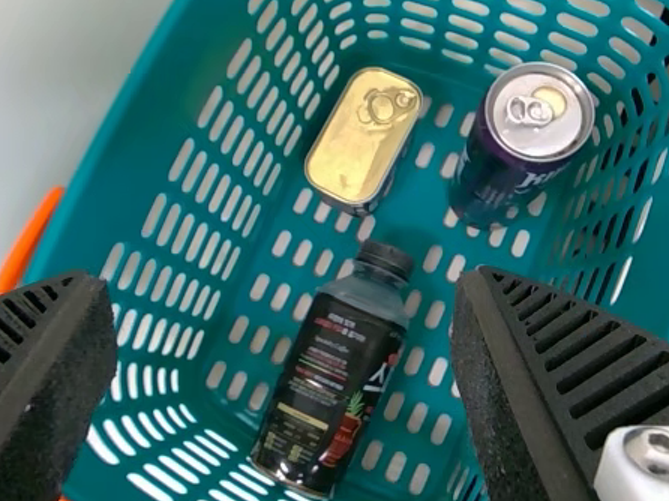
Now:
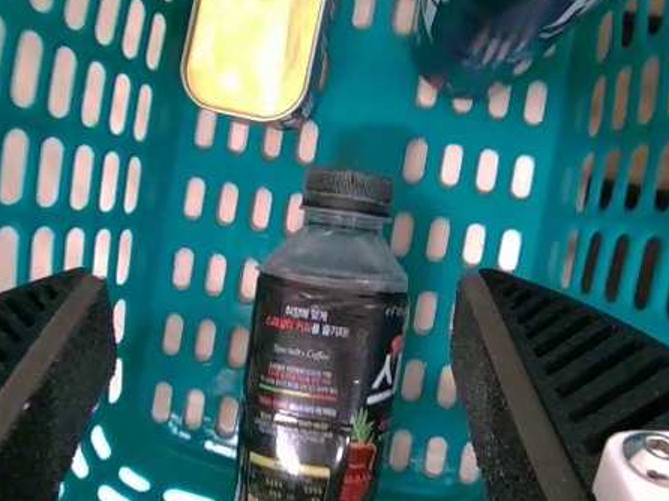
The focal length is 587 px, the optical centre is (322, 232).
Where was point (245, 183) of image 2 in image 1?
[318, 243]
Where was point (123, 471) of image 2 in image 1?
[181, 406]
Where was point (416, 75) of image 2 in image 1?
[447, 205]
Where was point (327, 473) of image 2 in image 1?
[326, 427]
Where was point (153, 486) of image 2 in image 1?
[198, 423]
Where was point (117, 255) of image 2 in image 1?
[228, 261]
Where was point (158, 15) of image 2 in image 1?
[298, 126]
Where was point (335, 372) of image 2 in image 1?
[349, 362]
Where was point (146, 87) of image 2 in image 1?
[278, 165]
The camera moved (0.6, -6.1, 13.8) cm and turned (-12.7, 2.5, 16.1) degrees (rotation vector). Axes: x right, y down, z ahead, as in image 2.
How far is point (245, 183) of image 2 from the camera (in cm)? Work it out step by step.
In image 1: (318, 243)
Lens distortion: small
Corrected for the turn = (318, 243) rotated by (12.7, -2.5, -16.1) degrees = (277, 117)
Parallax in y = 117 - 183 = -66 px
Pixels from centre = 117 - 232 = -115 px
Depth = (focal length * move down - pixels from centre * move ahead) / parallax = (587 * (-6.1) - (-115) * 13.8) / (-66) = (-3580.7 - (-1587)) / (-66) = -1993.7 / (-66) = 30.2 cm
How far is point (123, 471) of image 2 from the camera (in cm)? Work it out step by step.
In image 1: (181, 406)
Lens distortion: small
Corrected for the turn = (181, 406) rotated by (12.7, -2.5, -16.1) degrees = (195, 308)
Parallax in y = 308 - 471 = -163 px
Pixels from centre = 308 - 232 = 76 px
Depth = (focal length * move down - pixels from centre * move ahead) / parallax = (587 * (-6.1) - 76 * 13.8) / (-163) = (-3580.7 - 1048.8) / (-163) = -4629.5 / (-163) = 28.4 cm
